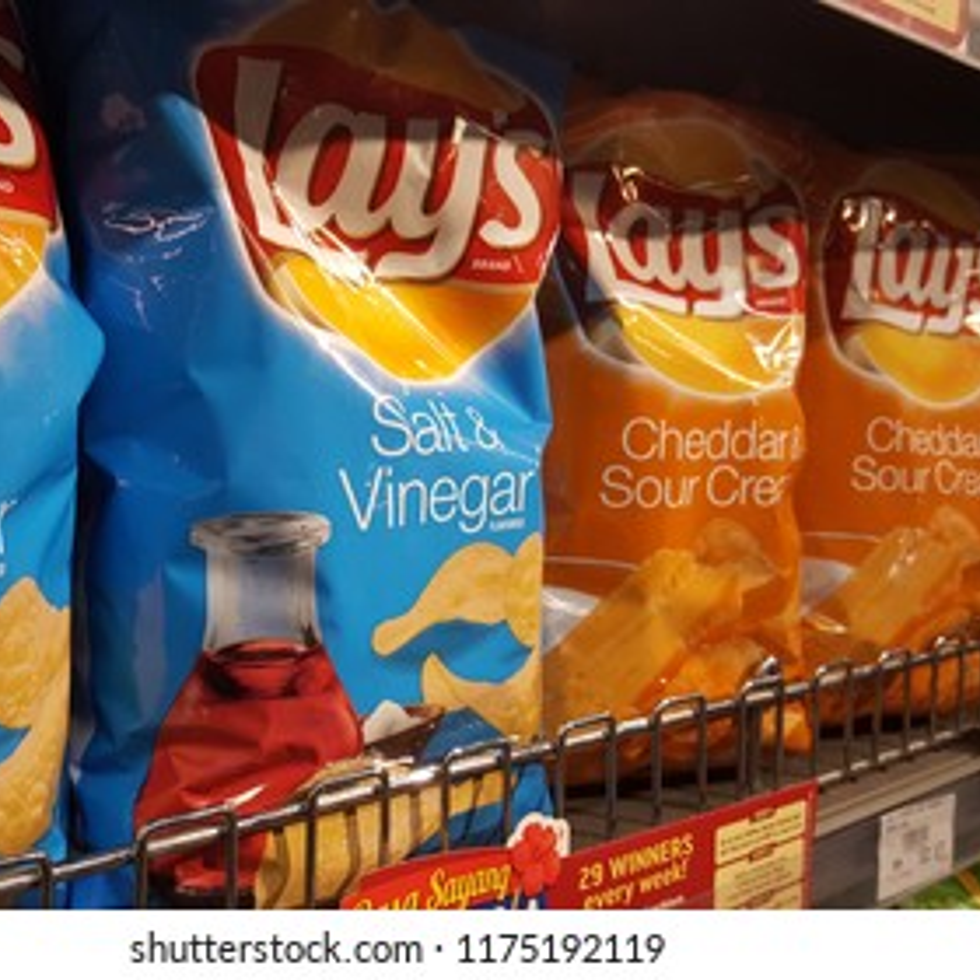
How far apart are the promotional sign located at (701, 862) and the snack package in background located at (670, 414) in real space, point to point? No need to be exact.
Close to 196 mm.
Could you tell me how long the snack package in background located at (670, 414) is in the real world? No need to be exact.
Maybe 293 mm.
